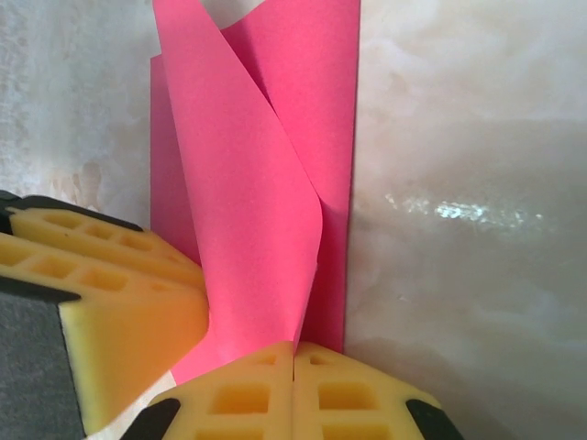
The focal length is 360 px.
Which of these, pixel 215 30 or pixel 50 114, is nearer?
pixel 215 30

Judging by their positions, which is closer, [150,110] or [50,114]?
[150,110]

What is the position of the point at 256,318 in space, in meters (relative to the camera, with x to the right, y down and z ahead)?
(-0.010, 0.026, 0.100)

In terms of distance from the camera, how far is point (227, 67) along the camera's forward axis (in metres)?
0.100

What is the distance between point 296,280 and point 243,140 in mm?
40

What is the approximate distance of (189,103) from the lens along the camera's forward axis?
0.357ft

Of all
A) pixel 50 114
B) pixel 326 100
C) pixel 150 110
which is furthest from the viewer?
pixel 50 114

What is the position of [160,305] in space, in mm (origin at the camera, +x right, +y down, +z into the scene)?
(-34, 21, 93)

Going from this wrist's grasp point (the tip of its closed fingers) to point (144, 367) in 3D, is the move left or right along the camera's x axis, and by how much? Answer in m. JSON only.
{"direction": "left", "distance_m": 0.037}

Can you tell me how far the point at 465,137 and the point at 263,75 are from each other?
55 mm

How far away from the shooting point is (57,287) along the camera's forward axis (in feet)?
0.261

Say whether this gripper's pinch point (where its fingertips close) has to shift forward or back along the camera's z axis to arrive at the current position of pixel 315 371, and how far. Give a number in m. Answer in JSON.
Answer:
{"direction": "back", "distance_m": 0.020}

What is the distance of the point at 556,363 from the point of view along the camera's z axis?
0.060 metres

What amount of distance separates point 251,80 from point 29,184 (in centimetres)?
24.5

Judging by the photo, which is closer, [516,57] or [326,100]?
[516,57]

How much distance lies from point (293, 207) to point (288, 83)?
0.104 feet

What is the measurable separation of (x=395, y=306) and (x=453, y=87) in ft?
0.152

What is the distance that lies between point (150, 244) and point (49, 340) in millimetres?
53

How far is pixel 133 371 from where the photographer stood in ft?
0.279

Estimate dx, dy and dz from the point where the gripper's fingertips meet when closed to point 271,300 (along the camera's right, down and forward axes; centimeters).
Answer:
(-0.7, -1.5, 0.3)

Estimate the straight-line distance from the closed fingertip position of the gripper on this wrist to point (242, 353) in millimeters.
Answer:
18

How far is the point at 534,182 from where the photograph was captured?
61 millimetres

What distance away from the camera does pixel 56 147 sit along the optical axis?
8.56 inches

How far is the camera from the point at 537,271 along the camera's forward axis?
62 millimetres

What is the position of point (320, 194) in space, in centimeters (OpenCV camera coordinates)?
(0.6, -0.7, 8.7)

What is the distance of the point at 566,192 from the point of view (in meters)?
0.058

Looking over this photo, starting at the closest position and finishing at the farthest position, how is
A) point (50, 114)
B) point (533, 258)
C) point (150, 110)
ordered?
point (533, 258), point (150, 110), point (50, 114)
